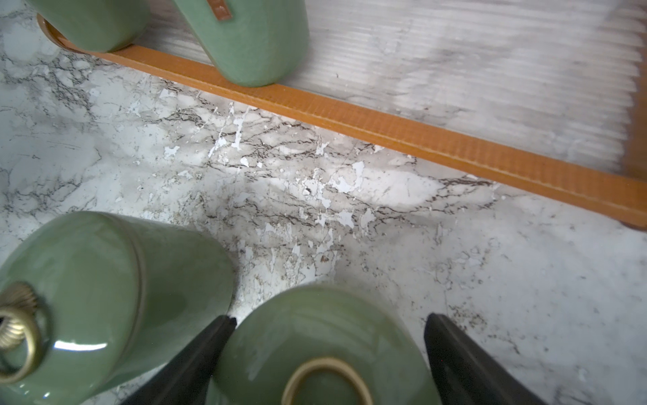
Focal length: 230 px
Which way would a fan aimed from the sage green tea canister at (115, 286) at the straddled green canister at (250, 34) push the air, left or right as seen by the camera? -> Right.
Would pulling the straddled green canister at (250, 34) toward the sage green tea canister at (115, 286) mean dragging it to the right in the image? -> No.
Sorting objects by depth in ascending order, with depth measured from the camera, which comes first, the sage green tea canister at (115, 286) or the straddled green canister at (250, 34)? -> The sage green tea canister.
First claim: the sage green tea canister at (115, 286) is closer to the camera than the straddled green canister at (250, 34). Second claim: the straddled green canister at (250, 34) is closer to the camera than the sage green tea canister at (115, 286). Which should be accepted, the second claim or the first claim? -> The first claim.
